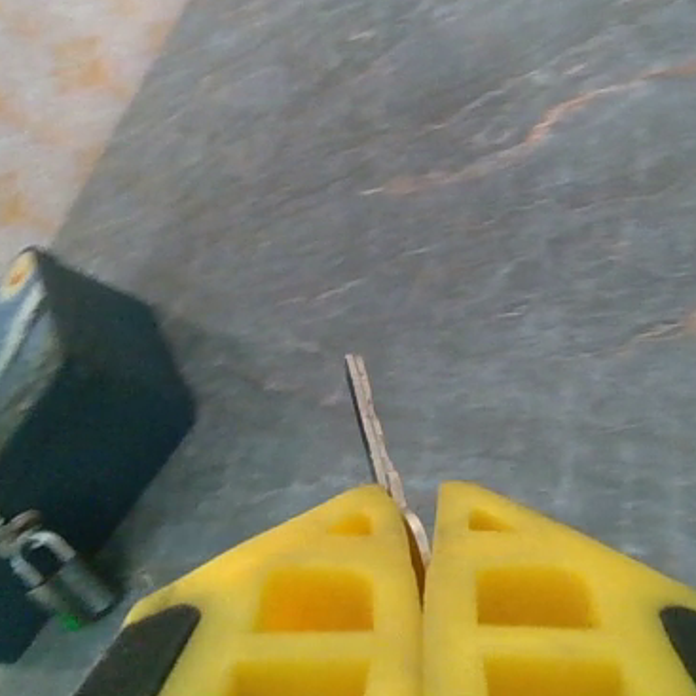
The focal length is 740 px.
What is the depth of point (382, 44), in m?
0.413
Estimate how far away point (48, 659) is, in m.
0.354
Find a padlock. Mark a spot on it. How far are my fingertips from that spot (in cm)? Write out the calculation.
Where the fingertips would meet: pixel (429, 524), depth ≈ 9.3 cm
Padlock: pixel (71, 592), depth ≈ 33.3 cm
Ahead = object depth − fingertip depth = 33.3 − 9.3 = 24.0 cm
Right of the fingertips ≈ -16.2 cm
Down from the fingertips ≈ 12.2 cm
Total distance = √(ahead² + right² + down²) = √(24.0² + (-16.2)² + 12.2²) = 31.4 cm
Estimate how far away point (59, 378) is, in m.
0.316
